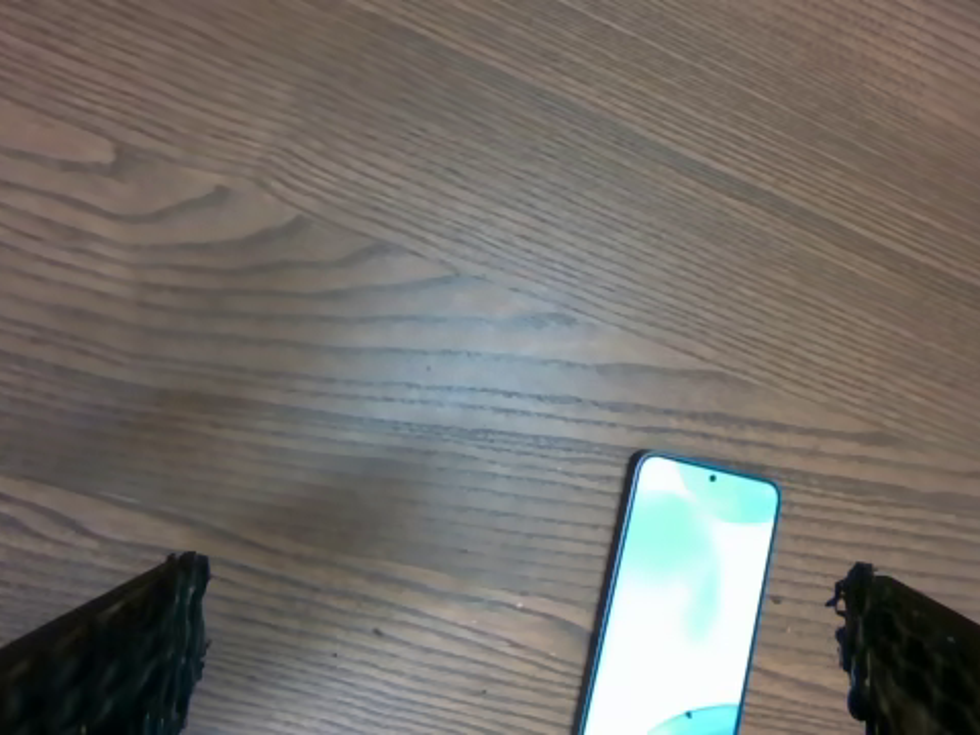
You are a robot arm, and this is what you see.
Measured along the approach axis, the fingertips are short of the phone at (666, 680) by 13 cm.
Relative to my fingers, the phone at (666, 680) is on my right.
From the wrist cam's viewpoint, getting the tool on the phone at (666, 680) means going down.
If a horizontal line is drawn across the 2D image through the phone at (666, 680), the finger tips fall above it.
